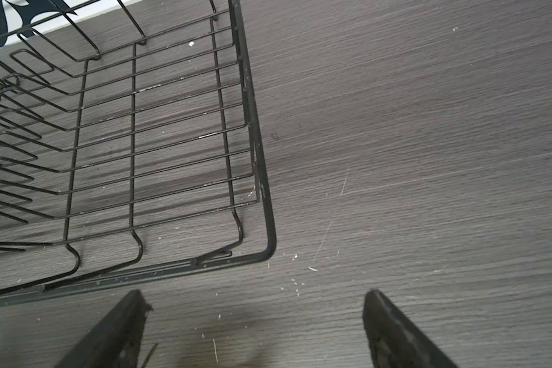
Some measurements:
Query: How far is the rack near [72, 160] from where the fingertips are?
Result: Around 347 mm
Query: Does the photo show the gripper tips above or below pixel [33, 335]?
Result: Above
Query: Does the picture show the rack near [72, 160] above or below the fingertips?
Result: Above
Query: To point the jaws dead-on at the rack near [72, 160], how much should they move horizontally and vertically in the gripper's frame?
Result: 229 mm to the left; 85 mm down
